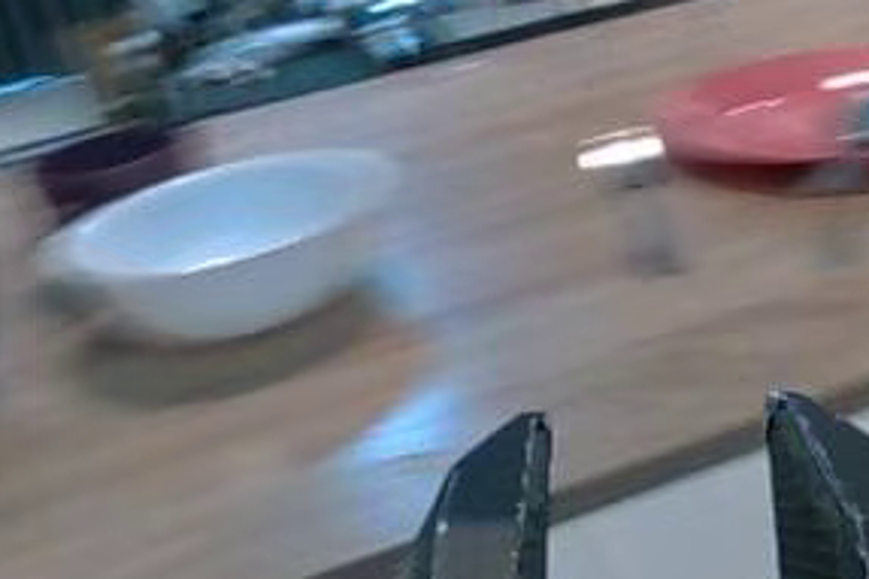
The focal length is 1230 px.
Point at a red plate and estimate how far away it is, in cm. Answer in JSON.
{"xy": [770, 110], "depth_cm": 69.0}
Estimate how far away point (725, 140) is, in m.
0.641
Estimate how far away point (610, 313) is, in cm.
47.9
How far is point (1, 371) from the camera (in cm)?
51.7
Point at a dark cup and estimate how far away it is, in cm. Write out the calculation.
Location: (92, 171)
Edges: (42, 193), (176, 136)
Span in the image = √((176 − 42)² + (193 − 136)²) = 146 px
Actual span ≈ 7.0 cm
Depth = focal length × actual span / span in the image = 1230 × 7.0 / 146 = 59.0 cm
